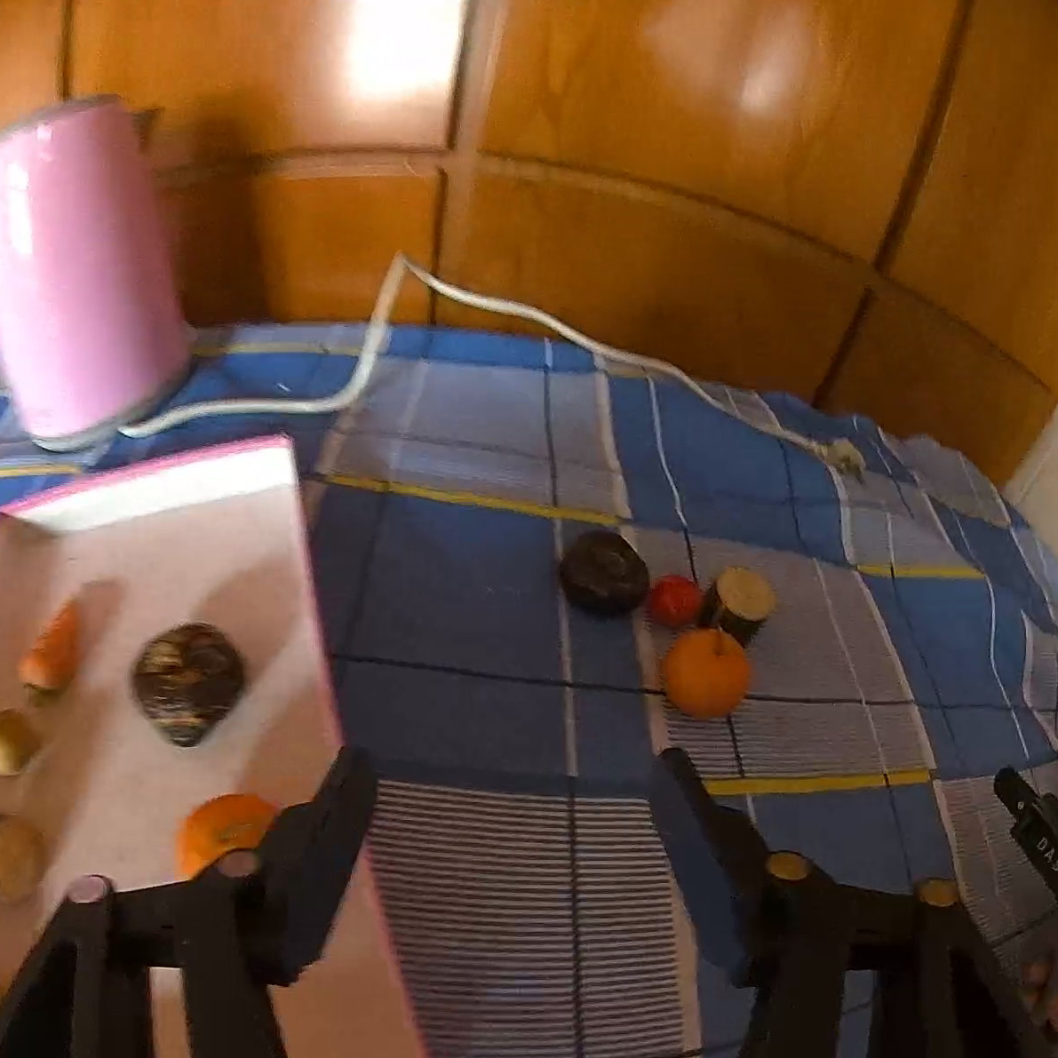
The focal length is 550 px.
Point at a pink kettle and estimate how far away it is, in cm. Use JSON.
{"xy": [78, 350], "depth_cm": 22.7}
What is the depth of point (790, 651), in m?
0.259
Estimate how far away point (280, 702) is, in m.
0.191
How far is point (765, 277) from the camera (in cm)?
36.6
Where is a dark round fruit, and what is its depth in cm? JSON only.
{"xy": [601, 571], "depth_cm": 24.5}
